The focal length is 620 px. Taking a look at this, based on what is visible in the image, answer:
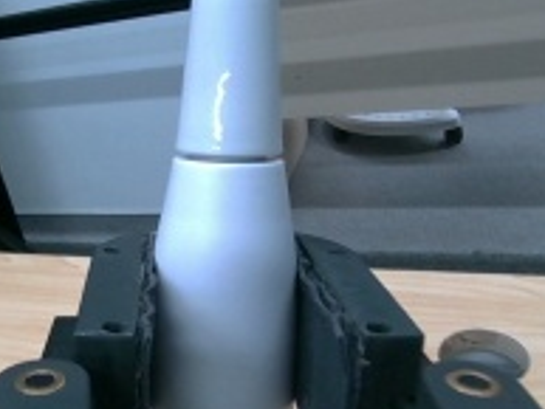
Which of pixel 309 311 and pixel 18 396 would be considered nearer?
pixel 18 396

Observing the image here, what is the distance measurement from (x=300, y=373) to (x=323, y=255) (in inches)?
0.74

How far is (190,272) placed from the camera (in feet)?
0.291

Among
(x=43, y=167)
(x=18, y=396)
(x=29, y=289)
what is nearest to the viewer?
(x=18, y=396)

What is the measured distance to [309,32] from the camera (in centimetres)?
135.3

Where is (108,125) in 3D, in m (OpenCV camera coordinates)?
(-0.418, -0.202, 1.537)

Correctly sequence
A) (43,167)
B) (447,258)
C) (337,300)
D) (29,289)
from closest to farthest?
(337,300) < (29,289) < (447,258) < (43,167)

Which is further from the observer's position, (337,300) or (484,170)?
(484,170)

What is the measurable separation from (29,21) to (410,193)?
3.391 ft

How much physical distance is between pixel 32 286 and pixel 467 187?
1.345 metres

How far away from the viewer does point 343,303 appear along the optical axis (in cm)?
8.2

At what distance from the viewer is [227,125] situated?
3.54 inches

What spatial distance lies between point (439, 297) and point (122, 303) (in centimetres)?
39.7

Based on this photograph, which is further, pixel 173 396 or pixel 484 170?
pixel 484 170

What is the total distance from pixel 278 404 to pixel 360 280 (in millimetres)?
24

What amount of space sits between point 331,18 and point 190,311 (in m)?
1.312

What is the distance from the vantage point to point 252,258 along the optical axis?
0.090m

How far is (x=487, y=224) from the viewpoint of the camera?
151.8 cm

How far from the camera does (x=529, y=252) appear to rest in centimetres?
141.0

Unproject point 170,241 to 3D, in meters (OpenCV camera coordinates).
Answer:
(-0.015, 0.006, 0.091)

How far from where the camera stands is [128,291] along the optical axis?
0.082 metres

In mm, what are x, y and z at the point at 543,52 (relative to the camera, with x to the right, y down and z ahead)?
(506, -288, 1295)

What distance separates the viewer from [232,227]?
0.293 ft
